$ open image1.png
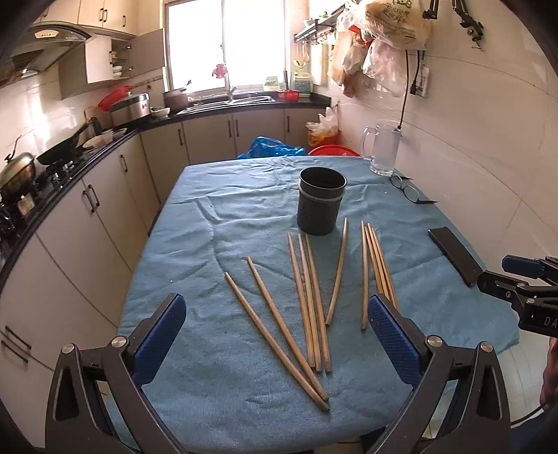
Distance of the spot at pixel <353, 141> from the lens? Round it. 114 centimeters.
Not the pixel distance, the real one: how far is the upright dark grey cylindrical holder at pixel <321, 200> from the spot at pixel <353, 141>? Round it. 102 centimeters.
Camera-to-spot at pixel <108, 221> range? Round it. 90 centimeters.
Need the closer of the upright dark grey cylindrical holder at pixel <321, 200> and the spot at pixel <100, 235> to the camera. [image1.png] The upright dark grey cylindrical holder at pixel <321, 200>.
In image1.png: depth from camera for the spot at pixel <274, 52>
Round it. 147 centimeters.
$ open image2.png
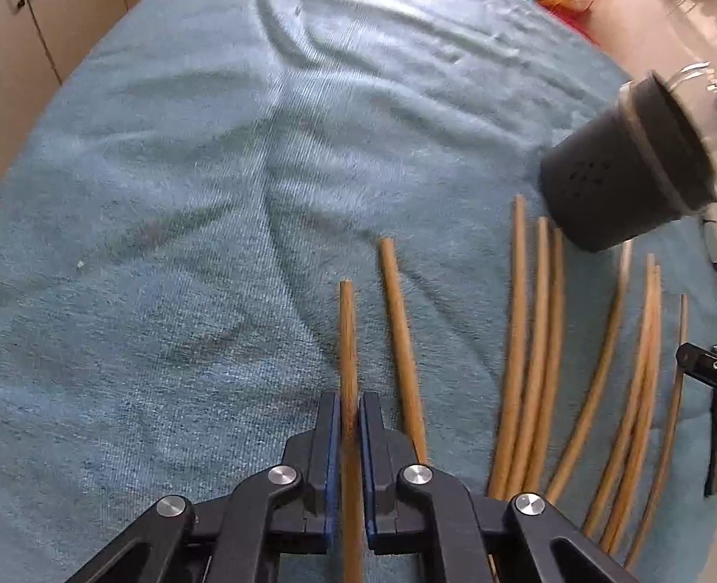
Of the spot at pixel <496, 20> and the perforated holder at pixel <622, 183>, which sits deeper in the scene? The spot at pixel <496, 20>.
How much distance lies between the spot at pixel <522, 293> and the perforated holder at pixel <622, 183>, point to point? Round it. 8 centimeters.
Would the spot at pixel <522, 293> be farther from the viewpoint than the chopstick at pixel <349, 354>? Yes.
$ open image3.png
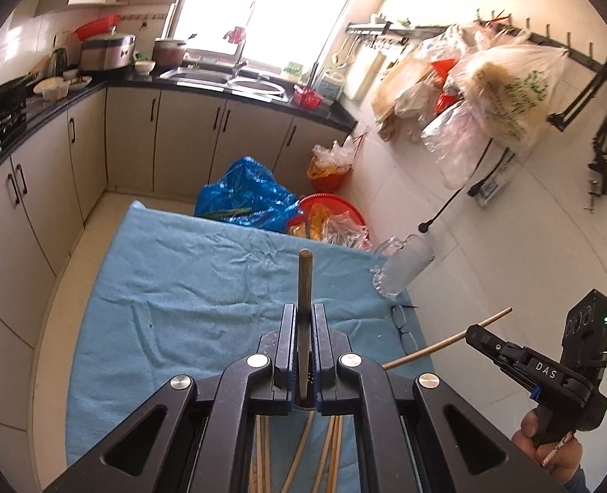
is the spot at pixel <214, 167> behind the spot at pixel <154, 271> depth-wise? Yes.
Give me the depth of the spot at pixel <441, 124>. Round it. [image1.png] 48 centimeters.
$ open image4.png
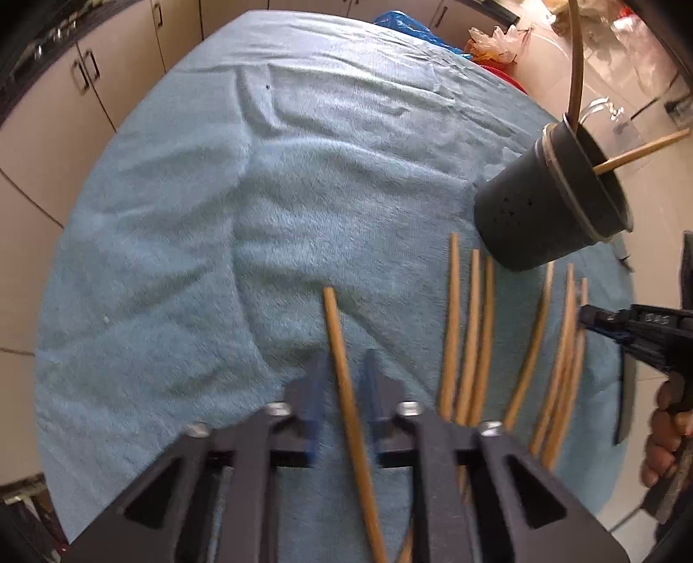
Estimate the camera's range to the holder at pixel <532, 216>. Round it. 12 centimeters.
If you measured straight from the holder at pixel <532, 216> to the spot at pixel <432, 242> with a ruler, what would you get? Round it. 7 centimeters.
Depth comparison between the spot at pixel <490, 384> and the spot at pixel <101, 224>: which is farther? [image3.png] The spot at pixel <101, 224>.
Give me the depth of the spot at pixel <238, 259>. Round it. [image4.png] 13 centimeters.
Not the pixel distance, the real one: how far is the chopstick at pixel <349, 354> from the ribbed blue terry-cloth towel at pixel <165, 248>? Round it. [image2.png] 8 centimeters.
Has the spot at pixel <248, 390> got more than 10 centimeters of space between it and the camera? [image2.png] Yes.
